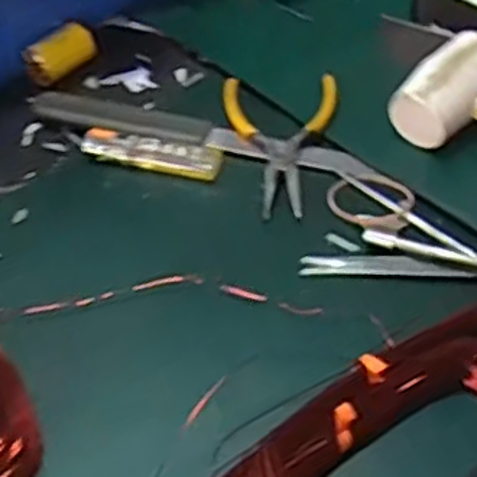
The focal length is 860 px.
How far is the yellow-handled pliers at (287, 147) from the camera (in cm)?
54.6
